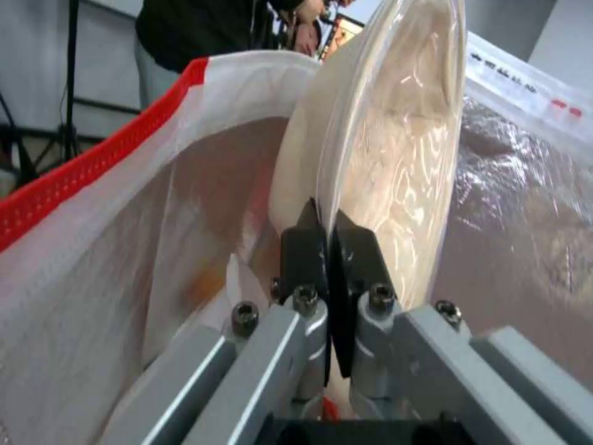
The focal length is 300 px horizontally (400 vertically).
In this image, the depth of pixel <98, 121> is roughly 2.152 m.
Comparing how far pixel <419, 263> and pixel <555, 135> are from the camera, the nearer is pixel <419, 263>.
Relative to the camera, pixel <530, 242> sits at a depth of 0.251 m.
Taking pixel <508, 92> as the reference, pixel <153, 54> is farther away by 0.584 m.
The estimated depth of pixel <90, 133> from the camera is 2.148 m.
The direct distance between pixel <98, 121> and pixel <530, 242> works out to 2.563 m.
